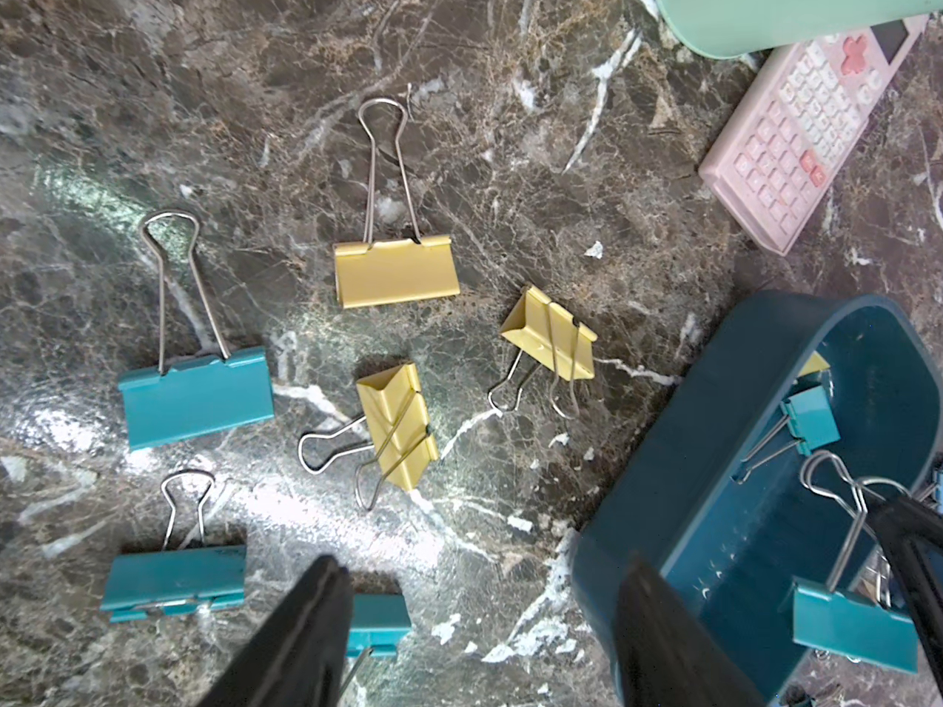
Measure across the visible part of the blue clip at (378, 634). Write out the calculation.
Actual size ≈ 3.1 cm
Edge pixels: (378, 594), (378, 657)
Size in the image = 657 − 594 = 63 px
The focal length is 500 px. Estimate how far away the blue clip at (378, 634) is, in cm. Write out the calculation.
Distance from the camera = focal length × actual size ÷ size in the image = 500 × 3.1 ÷ 63 = 24.6 cm
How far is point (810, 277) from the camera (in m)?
0.332
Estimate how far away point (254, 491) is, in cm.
22.4
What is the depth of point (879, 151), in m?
0.331
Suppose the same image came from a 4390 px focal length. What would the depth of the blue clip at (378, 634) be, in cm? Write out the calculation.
Distance from the camera = focal length × actual size ÷ size in the image = 4390 × 3.1 ÷ 63 = 216.0 cm
